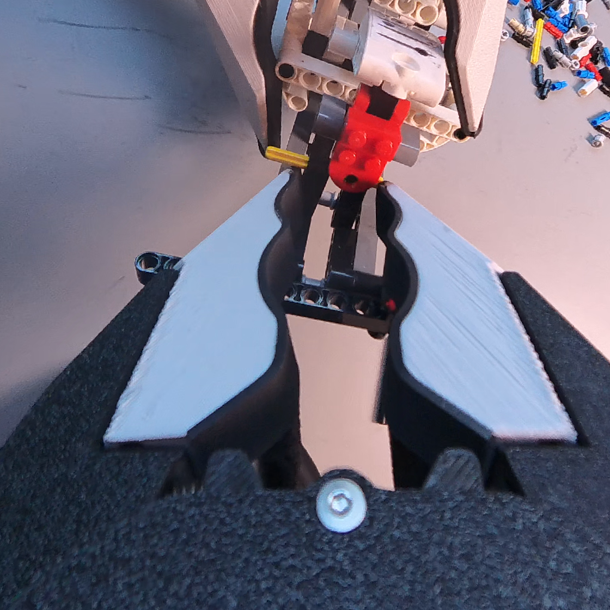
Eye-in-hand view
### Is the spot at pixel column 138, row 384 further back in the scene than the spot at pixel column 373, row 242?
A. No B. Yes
A. No

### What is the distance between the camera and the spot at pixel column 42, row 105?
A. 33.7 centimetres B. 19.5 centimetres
B. 19.5 centimetres

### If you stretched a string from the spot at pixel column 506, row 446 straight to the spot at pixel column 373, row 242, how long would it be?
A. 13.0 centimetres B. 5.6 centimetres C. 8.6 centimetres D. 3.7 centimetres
C. 8.6 centimetres

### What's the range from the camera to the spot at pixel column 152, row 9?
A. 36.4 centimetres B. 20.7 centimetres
B. 20.7 centimetres

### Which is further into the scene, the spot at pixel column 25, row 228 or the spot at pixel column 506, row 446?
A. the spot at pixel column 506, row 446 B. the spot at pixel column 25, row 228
B. the spot at pixel column 25, row 228

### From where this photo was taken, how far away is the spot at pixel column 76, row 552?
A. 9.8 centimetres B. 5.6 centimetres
B. 5.6 centimetres

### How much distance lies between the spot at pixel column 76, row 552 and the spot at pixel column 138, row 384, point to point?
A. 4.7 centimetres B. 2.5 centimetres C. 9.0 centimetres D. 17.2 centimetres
B. 2.5 centimetres

